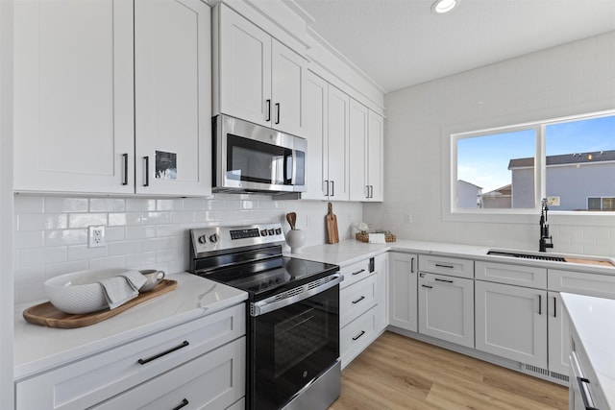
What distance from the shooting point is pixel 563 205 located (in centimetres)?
253

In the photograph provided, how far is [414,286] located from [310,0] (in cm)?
255

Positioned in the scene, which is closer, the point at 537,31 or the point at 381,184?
the point at 537,31

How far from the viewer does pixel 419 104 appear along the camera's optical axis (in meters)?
3.27

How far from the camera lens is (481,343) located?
2.34m

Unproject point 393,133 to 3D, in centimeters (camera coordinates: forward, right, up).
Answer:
(347, 107, 89)

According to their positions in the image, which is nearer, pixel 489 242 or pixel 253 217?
pixel 253 217

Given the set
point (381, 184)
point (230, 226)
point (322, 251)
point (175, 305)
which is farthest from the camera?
point (381, 184)

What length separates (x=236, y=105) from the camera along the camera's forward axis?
5.40 feet

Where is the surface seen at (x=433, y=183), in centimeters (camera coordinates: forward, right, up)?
(316, 144, 24)

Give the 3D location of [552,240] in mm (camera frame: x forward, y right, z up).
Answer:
(2496, 2195, -319)

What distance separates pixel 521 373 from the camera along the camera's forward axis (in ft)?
7.31

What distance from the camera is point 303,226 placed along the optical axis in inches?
105

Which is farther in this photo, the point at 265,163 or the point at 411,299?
the point at 411,299

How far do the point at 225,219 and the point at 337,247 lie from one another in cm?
121

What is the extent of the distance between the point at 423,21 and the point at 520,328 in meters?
2.51

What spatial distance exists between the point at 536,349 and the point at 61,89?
3270 mm

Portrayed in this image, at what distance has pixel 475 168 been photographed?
9.91ft

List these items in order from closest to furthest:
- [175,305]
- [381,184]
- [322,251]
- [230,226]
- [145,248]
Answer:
[175,305]
[145,248]
[230,226]
[322,251]
[381,184]

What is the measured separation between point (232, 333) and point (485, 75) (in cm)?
329

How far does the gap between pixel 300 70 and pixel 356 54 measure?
0.84m

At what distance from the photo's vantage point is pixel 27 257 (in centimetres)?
120

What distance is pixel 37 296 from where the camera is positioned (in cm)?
123
